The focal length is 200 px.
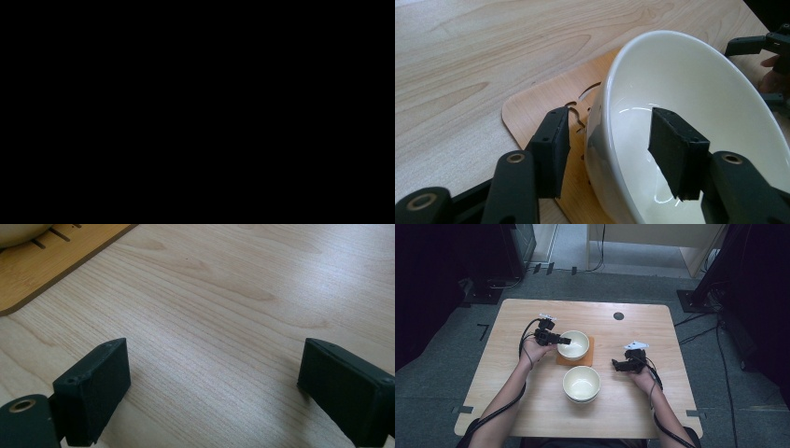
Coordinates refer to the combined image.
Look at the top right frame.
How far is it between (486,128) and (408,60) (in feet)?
0.19

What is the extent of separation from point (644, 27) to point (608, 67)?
0.09m

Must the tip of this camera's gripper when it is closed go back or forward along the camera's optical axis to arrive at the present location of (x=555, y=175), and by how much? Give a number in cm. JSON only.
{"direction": "back", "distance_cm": 4.0}

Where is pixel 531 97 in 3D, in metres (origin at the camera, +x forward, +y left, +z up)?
(0.134, 0.040, 0.010)

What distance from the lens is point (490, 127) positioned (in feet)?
0.39

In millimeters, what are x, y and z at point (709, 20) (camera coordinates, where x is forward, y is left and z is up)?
(301, -175, 138)

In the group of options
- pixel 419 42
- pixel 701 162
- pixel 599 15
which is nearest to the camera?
pixel 701 162

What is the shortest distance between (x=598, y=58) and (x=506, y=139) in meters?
0.10

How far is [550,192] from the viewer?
0.245 feet

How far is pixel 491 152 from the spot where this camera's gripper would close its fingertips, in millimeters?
69

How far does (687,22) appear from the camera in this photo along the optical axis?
10.59 inches

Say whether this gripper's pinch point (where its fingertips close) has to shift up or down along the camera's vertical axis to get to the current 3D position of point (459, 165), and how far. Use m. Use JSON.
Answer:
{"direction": "down", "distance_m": 0.021}

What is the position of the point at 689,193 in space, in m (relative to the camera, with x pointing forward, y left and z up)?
(0.075, -0.036, -0.030)

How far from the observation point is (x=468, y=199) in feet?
0.20

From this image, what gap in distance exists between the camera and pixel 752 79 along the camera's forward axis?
0.29 metres

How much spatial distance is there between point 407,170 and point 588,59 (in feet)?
0.44

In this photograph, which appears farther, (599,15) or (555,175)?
(599,15)

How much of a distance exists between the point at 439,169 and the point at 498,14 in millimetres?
114

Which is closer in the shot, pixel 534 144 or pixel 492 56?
pixel 534 144

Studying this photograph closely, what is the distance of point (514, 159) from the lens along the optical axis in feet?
0.22

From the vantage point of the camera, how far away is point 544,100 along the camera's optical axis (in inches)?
5.40

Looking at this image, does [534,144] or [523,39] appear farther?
[523,39]

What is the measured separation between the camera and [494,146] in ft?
0.38

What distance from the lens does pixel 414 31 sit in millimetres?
122

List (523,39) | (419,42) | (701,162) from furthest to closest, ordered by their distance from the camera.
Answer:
(523,39), (419,42), (701,162)

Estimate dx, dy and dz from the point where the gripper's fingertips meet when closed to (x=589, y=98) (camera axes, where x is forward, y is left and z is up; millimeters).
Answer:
(39, 12, 18)

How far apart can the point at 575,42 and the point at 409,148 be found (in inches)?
5.14
